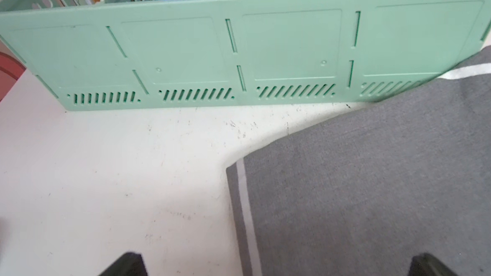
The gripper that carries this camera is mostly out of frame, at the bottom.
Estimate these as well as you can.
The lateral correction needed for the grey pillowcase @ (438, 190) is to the right.
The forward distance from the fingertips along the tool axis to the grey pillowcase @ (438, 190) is 6 centimeters.
